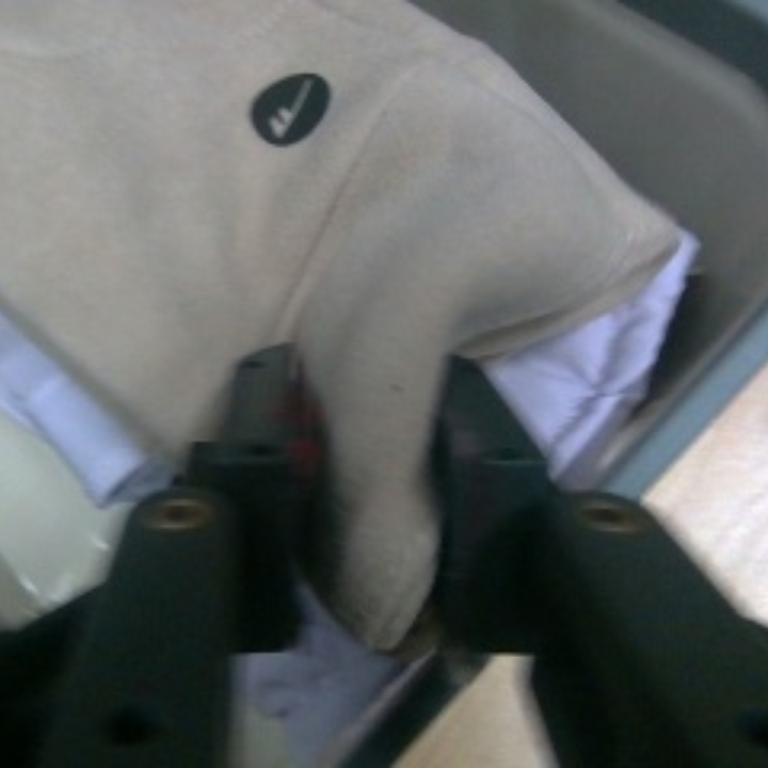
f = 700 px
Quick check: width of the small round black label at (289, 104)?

About 0.014 meters.

